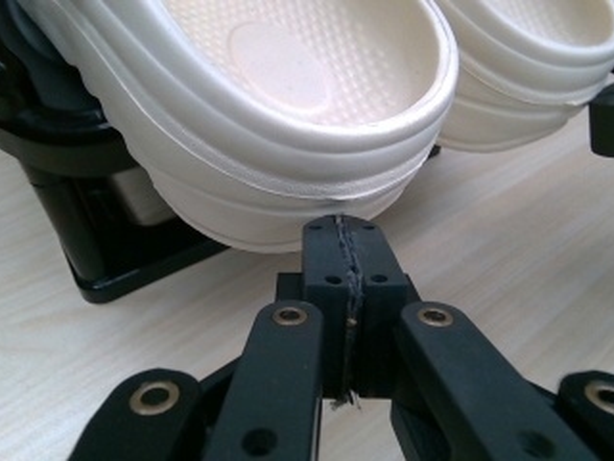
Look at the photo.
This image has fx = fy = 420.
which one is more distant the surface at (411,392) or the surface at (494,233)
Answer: The surface at (494,233)
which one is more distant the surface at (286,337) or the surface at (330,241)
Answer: The surface at (330,241)
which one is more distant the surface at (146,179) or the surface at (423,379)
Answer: The surface at (146,179)
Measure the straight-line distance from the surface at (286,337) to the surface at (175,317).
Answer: 166 millimetres
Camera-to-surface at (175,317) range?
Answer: 216 millimetres
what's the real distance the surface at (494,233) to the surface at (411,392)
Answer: 224 millimetres
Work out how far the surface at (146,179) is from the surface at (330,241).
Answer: 149 millimetres
